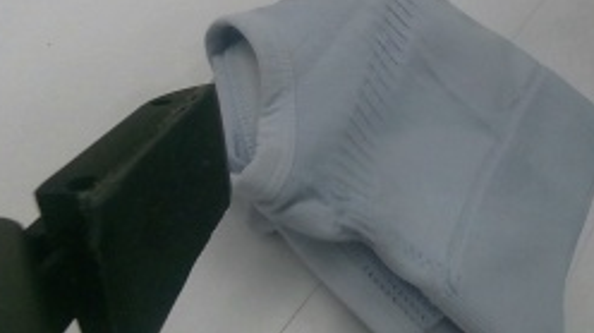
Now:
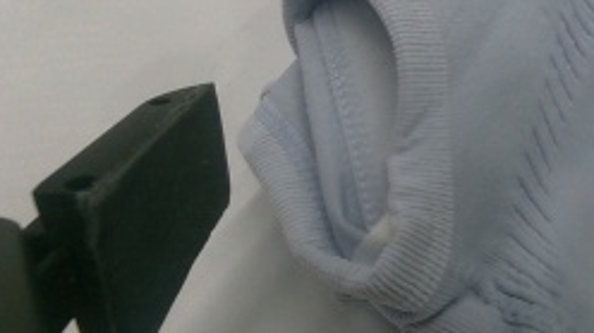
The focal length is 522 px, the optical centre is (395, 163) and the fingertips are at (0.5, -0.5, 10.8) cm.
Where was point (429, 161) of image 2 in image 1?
[281, 120]
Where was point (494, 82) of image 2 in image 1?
[327, 79]
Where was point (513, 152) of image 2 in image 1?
[341, 118]
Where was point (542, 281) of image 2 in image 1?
[360, 190]
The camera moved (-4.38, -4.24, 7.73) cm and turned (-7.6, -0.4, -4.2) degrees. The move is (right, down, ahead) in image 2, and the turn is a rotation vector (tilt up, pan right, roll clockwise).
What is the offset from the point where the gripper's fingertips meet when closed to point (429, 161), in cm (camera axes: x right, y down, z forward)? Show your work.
Same point in image 1: (281, 120)
Lens distortion: small
Without the rotation = (281, 120) rotated by (7.6, 0.4, 4.2) degrees = (289, 41)
Shift in x = 289 − 429 = -140 px
Pixels from centre = 289 − 395 = -106 px
Depth = (focal length × move right − pixels from centre × move ahead) ÷ shift = (522 × (-4.38) − (-106) × 7.73) ÷ (-140) = (-2286.36 − (-819.38)) ÷ (-140) = -1466.98 ÷ (-140) = 10.5 cm
Right of the camera = (x − centre x) × depth ÷ focal length = (429 − 395) × 10.5 ÷ 522 = 0.7 cm
Down from the camera = (y − centre y) × depth ÷ focal length = (161 − 163) × 10.5 ÷ 522 = 0.0 cm
Offset = (right, down, depth) − fingertips = (0.7, 0.0, 10.5) − (0.5, -0.5, 10.8) = (0.2, 0.5, -0.3) cm
If I closed now, would that point be between the fingertips? yes
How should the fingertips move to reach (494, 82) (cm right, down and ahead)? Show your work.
Same point in image 1: (327, 79)
Lens distortion: small
Without the rotation = (327, 79) rotated by (7.6, 0.4, 4.2) degrees = (338, 1)
Shift in x = 338 − 494 = -156 px
Pixels from centre = 338 − 395 = -57 px
Depth = (focal length × move right − pixels from centre × move ahead) ÷ shift = (522 × (-4.38) − (-57) × 7.73) ÷ (-156) = (-2286.36 − (-440.61)) ÷ (-156) = -1845.75 ÷ (-156) = 11.8 cm
Right of the camera = (x − centre x) × depth ÷ focal length = (494 − 395) × 11.8 ÷ 522 = 2.2 cm
Down from the camera = (y − centre y) × depth ÷ focal length = (82 − 163) × 11.8 ÷ 522 = -1.8 cm
Offset = (right, down, depth) − fingertips = (2.2, -1.8, 11.8) − (0.5, -0.5, 10.8) = (1.7, -1.3, 1.0) cm
If I closed now, would that point be between the fingertips? maybe
